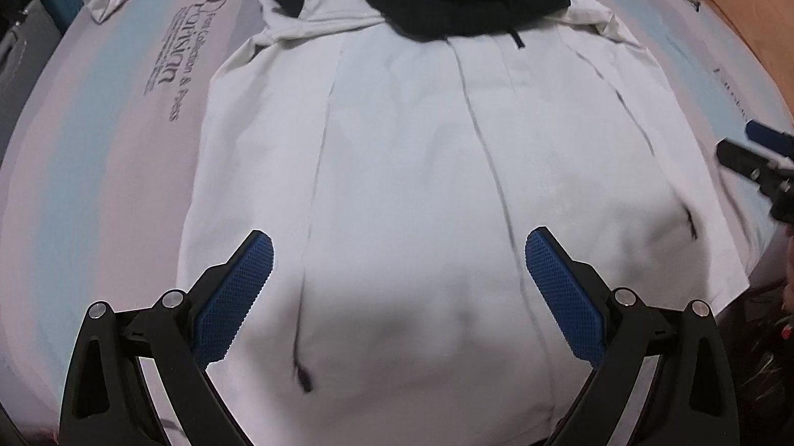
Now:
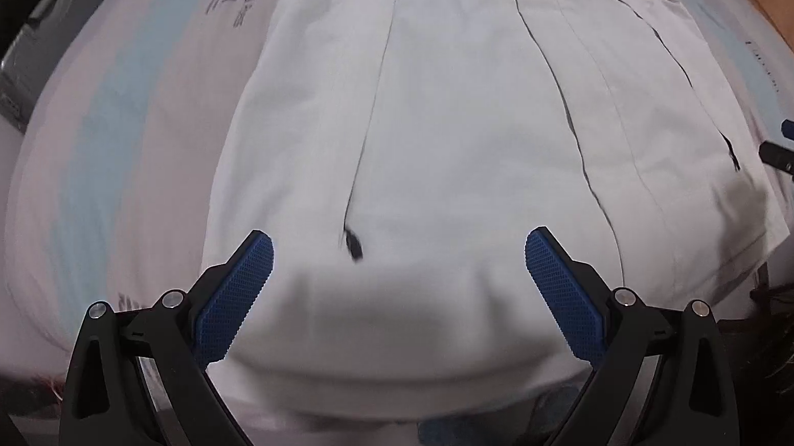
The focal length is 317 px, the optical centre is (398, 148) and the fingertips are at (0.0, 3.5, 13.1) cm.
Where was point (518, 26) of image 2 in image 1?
[464, 119]
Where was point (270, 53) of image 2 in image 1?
[203, 173]
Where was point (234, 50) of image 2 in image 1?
[170, 154]
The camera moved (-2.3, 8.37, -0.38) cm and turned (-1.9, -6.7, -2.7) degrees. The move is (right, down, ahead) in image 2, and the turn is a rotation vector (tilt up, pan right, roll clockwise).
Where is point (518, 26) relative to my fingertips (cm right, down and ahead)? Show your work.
Match in image 1: (464, 119)
Lens distortion: too large to triangulate
Depth by eye ~ 26.2 cm
Right of the camera ~ 11.2 cm
Down from the camera ~ -11.3 cm
From the fingertips = (right, down, depth) - fingertips = (11.2, -11.3, 26.2) - (0.0, 3.5, 13.1) = (11.2, -14.8, 13.1) cm
Is that point where the fingertips would close? no
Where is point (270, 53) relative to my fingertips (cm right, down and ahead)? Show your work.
Match in image 1: (203, 173)
Lens distortion: too large to triangulate
Depth by eye ~ 22.7 cm
Right of the camera ~ -10.0 cm
Down from the camera ~ -7.5 cm
From the fingertips = (right, down, depth) - fingertips = (-10.0, -7.5, 22.7) - (0.0, 3.5, 13.1) = (-10.0, -11.0, 9.6) cm
Is that point where the fingertips would close? no
